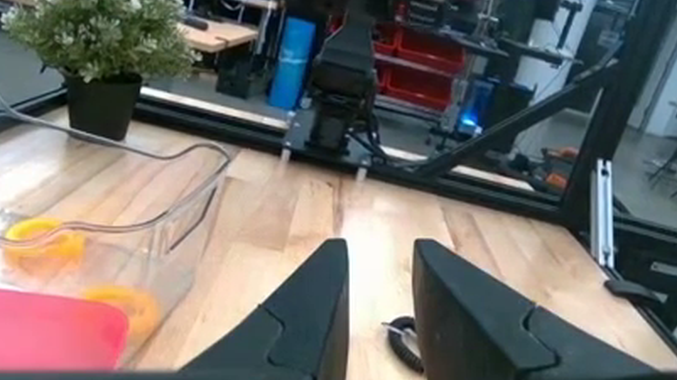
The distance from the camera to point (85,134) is 24.7 in.
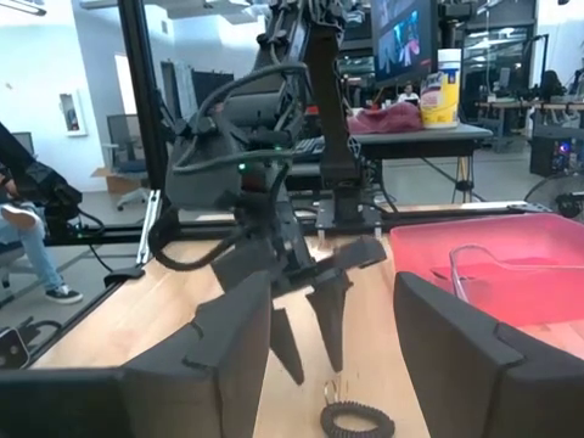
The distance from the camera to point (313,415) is 13.1 in.
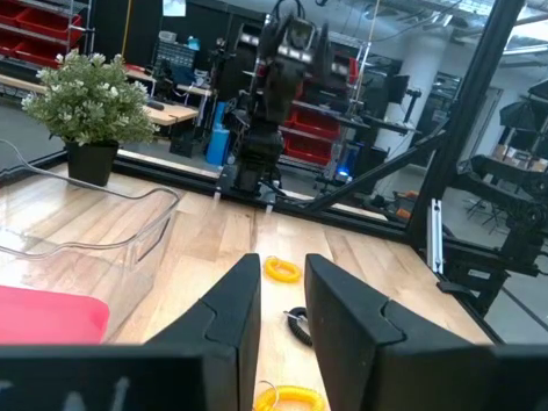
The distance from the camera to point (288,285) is 20.0 in.
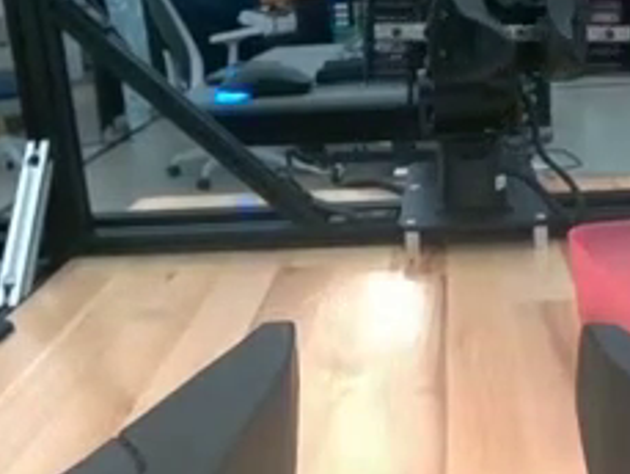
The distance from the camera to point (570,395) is 19.6 in.
